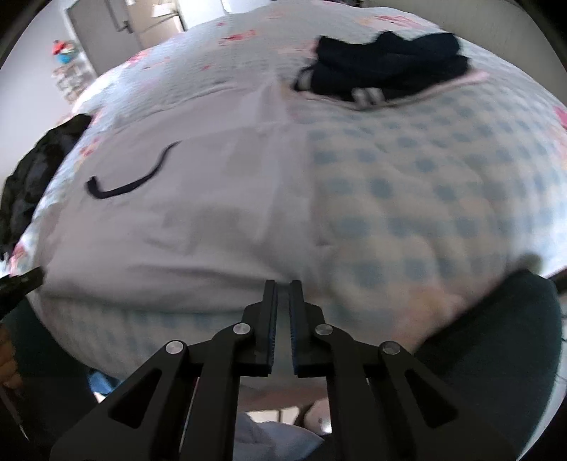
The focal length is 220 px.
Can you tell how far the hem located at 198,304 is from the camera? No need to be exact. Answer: The camera is 12 cm from the hem located at 198,304.
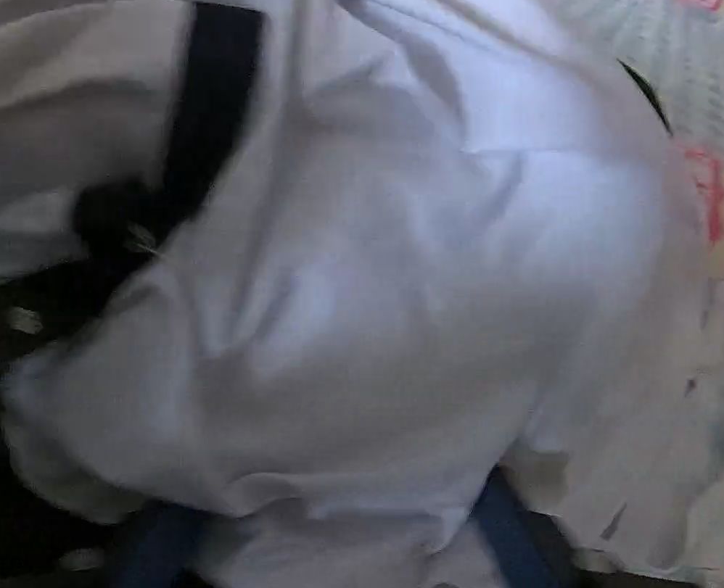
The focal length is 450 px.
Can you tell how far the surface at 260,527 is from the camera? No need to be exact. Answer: The camera is 9 cm from the surface at 260,527.
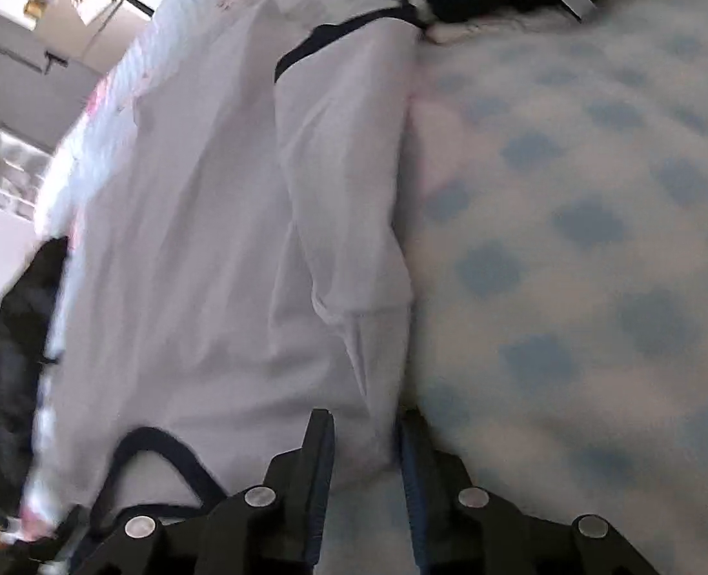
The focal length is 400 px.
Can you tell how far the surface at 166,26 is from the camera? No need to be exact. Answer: The camera is 74 cm from the surface at 166,26.
